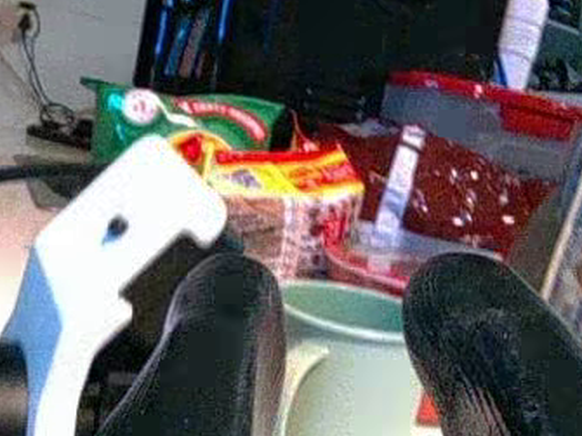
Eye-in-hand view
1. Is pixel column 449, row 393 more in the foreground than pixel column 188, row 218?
Yes.
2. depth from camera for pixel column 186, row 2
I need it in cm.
71.5 cm.
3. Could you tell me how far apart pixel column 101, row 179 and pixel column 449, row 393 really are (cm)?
13.6 cm.
